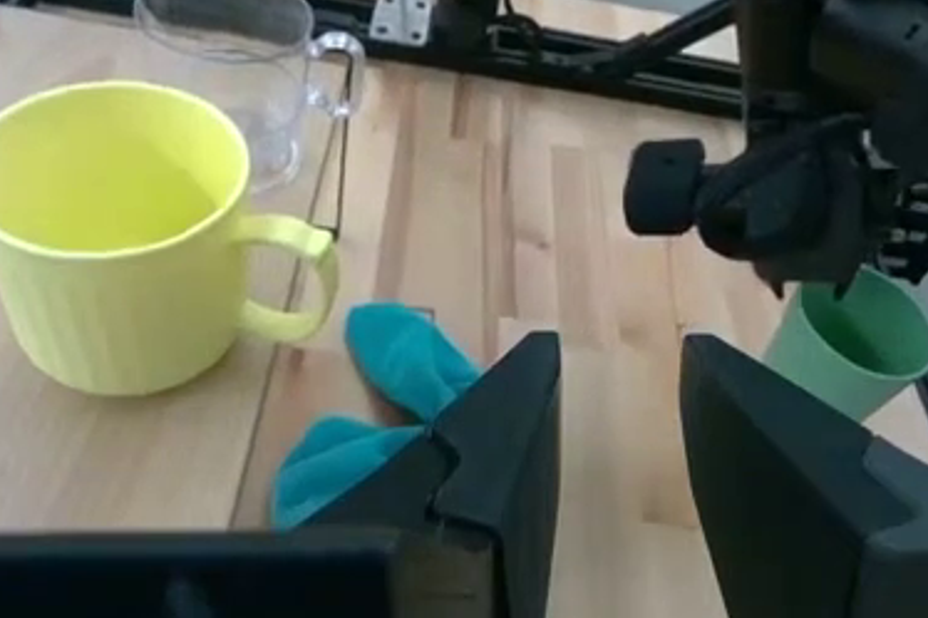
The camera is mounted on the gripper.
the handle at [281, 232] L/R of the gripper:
left
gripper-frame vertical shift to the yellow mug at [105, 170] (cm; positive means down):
2.6
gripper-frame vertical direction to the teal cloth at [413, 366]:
down
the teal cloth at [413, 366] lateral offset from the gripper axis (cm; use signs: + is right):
-9.1
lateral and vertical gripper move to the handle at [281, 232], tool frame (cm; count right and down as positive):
[-10.3, 4.0]
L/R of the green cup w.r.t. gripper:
right
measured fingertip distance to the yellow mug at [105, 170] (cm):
25.8
